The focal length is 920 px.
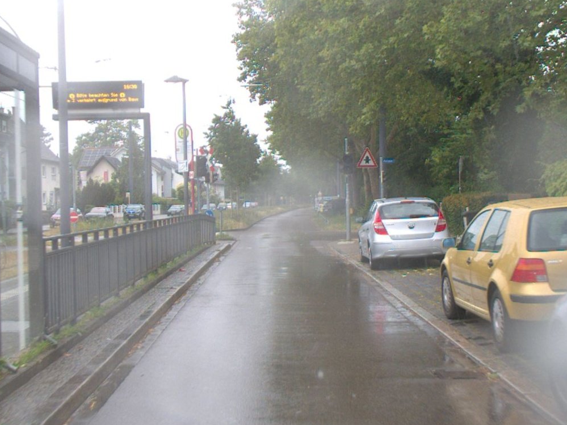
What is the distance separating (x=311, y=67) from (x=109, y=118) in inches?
511

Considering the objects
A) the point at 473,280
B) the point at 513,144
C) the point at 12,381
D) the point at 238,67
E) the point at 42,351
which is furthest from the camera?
the point at 238,67

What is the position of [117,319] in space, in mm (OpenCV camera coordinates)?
(-2060, 1267, 11399)

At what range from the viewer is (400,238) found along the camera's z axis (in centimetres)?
1940

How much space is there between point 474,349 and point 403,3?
1797cm

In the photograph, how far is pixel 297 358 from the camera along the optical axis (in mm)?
9091

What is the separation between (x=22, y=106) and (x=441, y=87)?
2617 cm

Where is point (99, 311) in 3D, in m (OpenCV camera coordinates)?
(-2.14, 1.09, 10.63)

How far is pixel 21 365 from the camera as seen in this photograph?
7233 millimetres

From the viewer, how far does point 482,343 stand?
974cm

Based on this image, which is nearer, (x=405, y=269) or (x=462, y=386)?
(x=462, y=386)

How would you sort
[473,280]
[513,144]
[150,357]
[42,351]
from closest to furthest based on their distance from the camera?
1. [42,351]
2. [150,357]
3. [473,280]
4. [513,144]

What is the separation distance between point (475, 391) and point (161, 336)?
3.92m

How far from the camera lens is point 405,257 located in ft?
63.6

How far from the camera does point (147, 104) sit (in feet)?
55.0

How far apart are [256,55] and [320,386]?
153 ft

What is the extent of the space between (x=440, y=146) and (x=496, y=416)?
4844 centimetres

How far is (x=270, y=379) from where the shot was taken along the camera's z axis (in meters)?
8.09

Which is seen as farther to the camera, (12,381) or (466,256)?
(466,256)

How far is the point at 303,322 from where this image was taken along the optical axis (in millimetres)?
11682

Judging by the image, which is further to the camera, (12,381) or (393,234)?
(393,234)

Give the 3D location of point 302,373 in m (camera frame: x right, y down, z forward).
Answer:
(0.17, 1.39, 8.33)

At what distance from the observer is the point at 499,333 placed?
9.32 m
